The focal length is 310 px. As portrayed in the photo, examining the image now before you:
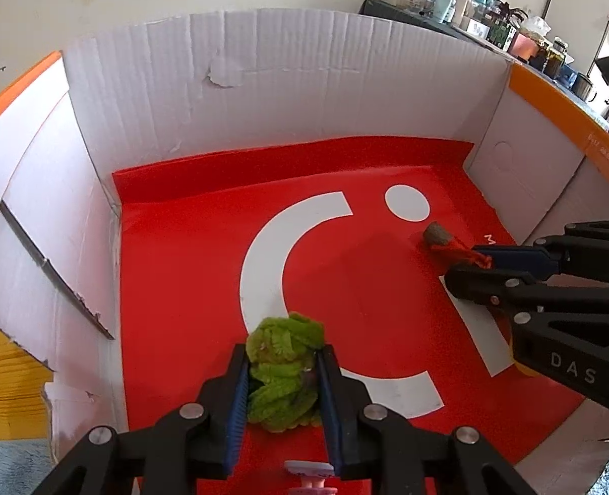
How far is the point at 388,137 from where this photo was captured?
0.202 m

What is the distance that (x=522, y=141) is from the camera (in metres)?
0.163

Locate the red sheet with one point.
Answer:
(193, 279)

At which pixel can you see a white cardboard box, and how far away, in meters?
(284,72), 0.152 meters

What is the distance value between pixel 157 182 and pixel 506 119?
0.232m

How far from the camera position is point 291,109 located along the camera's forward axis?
6.76 inches

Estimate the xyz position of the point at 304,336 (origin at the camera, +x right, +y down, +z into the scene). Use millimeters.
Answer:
(0, 33, 112)

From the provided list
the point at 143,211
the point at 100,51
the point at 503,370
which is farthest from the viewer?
the point at 143,211

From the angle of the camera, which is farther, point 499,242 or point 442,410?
point 499,242

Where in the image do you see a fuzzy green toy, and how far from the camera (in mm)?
(284,375), 104 mm

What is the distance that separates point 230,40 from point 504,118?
0.181 metres

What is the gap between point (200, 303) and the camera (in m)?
0.142

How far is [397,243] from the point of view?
0.588ft

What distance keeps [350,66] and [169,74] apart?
0.102 m

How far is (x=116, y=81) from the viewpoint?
0.378 ft

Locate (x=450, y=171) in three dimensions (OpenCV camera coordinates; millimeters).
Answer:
(121, -64, 232)

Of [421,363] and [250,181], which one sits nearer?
[421,363]

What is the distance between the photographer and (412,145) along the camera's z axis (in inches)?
8.33

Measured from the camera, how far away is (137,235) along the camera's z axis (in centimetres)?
16.0

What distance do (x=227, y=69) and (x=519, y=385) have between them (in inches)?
9.06
